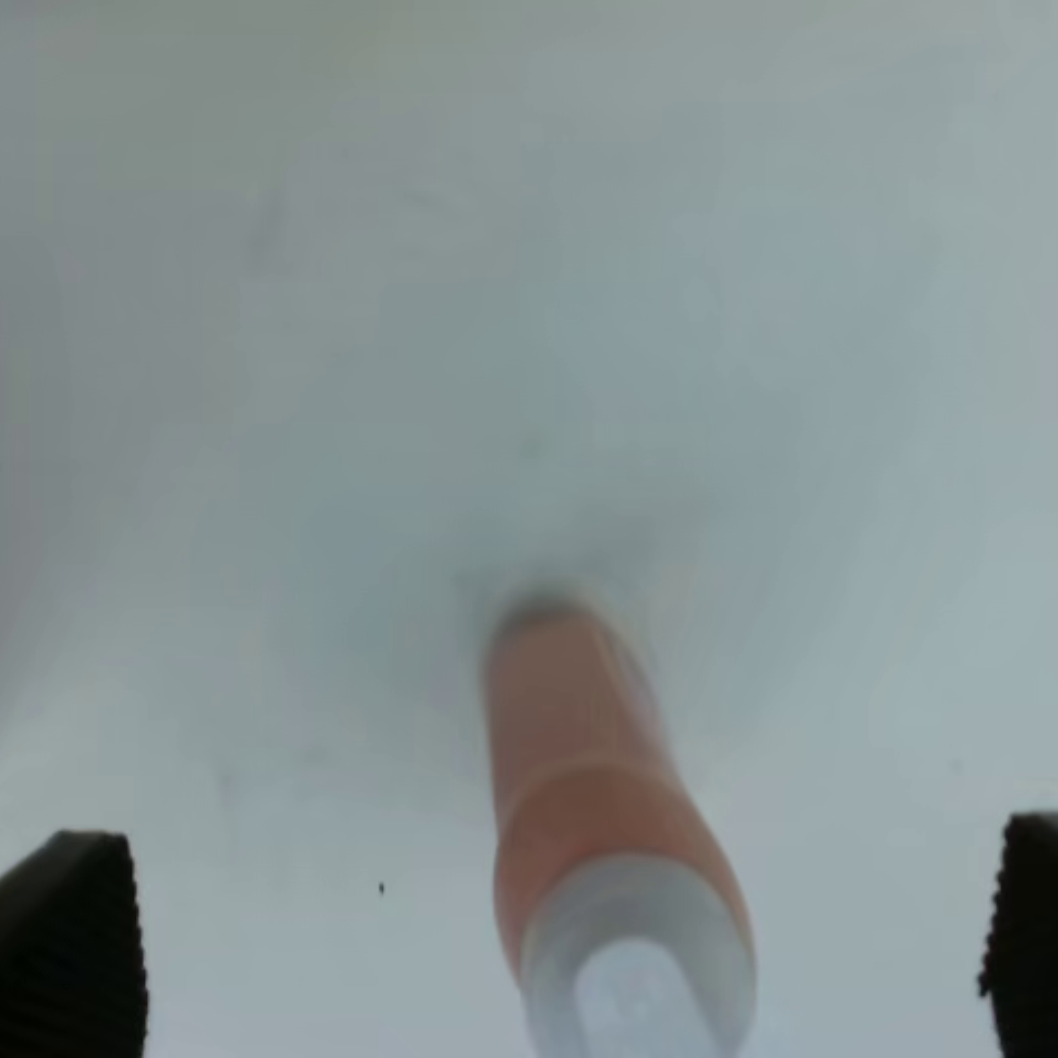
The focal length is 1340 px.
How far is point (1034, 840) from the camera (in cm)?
10.8
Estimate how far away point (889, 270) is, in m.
0.25
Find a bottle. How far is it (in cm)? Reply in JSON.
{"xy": [620, 909], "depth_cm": 17.2}
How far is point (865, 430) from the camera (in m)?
0.26
